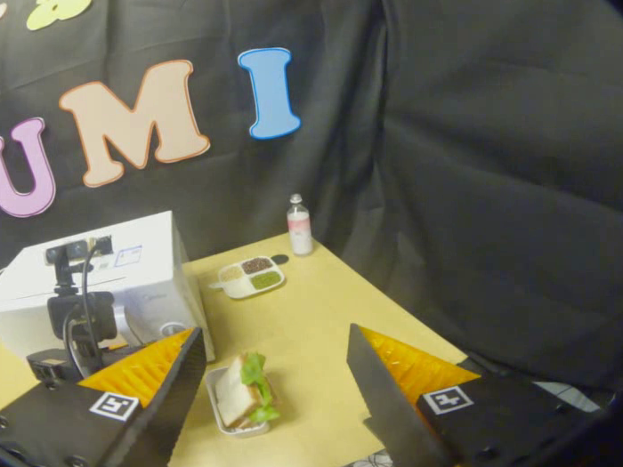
Query: Which lies at the greater depth: the sandwich seen at column 246, row 393 or the table seen at column 317, row 331?
Result: table
Query: Check if the point at column 191, row 284 is closer to camera than the point at column 288, row 196. Yes or no?
Result: yes
Query: closest to cam between the booth wall seen at column 504, row 180 and the point at column 263, row 239?
Result: booth wall seen at column 504, row 180
Query: Compare the depth of the point at column 222, row 4 and the point at column 282, row 240; which is closer to the camera?
Result: point at column 222, row 4
Query: Work out which of the point at column 115, row 165 and the point at column 342, row 422 is closer to the camera.
Result: point at column 342, row 422
Query: What distance is there between the table seen at column 317, row 331 and the booth wall seen at column 504, row 180? (Unit: centimeters)
Result: 60.0
Query: How far is it from the point at column 191, row 284 over to the sandwich seen at column 246, row 393? (Unit: centimeters)
Result: 30.4
